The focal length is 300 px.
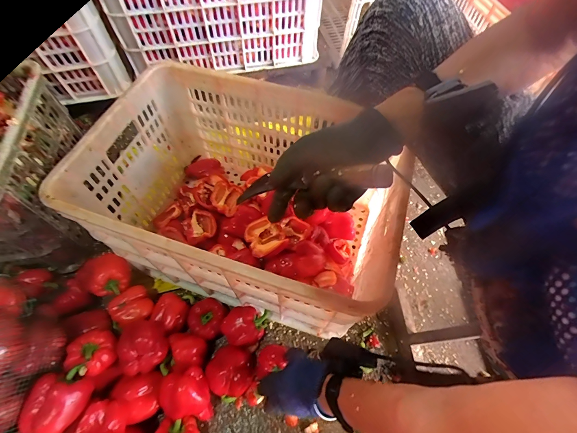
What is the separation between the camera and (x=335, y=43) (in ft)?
3.83

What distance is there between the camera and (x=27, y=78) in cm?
60.3

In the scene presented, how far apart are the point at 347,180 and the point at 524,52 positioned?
0.684 feet

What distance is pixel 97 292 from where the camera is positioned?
1.818ft

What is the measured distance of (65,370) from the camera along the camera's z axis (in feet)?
1.54

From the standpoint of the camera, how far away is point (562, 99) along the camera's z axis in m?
0.21

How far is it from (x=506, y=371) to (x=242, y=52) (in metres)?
0.84

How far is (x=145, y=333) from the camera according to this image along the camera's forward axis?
20.11 inches

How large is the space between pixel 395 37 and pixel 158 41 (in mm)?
563

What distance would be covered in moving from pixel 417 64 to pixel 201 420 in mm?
646

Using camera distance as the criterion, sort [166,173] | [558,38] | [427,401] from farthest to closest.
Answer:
[166,173] > [558,38] > [427,401]

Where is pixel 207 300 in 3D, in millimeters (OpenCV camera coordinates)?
(-163, 169, 603)

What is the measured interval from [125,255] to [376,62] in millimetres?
541

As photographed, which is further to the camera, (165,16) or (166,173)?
(166,173)

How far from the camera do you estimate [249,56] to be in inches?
31.85

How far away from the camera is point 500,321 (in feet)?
0.87

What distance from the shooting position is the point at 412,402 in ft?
0.86

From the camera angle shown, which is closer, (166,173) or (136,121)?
(136,121)

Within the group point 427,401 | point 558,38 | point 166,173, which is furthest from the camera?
point 166,173

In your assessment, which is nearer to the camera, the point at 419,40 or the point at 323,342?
the point at 419,40

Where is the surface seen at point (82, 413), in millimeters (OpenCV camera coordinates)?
(-311, 297, 455)

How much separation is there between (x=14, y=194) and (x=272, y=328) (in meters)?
0.52

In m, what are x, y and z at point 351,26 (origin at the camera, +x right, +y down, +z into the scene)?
(0.187, -0.560, 0.889)
